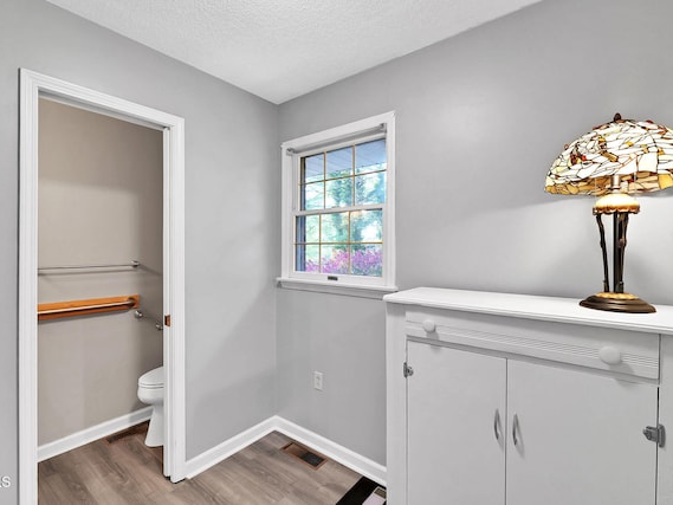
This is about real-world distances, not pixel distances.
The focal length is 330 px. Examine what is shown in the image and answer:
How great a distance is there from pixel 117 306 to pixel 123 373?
539 mm

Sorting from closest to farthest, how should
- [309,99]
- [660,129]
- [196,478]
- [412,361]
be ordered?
1. [660,129]
2. [412,361]
3. [196,478]
4. [309,99]

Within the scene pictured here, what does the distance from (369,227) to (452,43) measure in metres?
1.11

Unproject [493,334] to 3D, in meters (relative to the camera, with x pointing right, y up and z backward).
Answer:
(0.60, -0.31, -1.29)

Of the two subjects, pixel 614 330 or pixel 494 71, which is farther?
pixel 494 71

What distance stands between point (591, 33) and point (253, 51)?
1.64m

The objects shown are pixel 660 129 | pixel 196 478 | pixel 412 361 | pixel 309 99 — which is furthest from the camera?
pixel 309 99

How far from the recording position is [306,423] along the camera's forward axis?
7.85ft

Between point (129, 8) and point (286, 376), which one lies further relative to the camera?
point (286, 376)

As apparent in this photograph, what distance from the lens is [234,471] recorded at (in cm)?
205

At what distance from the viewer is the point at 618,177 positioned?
117 centimetres

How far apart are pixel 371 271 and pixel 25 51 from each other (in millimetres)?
2037

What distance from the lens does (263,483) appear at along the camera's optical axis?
6.37 ft

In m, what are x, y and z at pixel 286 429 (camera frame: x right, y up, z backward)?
(-0.38, -1.34, -2.49)

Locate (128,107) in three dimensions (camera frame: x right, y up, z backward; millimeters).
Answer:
(-1123, 784, -1746)

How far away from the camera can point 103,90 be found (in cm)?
166

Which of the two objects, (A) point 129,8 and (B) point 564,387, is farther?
(A) point 129,8

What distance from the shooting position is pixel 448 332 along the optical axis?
1.39 metres

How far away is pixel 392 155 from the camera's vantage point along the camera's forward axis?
1.99m

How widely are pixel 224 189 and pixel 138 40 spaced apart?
0.92 metres

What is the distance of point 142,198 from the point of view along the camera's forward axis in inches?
107

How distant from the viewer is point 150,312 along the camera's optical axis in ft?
8.96

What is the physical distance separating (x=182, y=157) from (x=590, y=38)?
83.2 inches
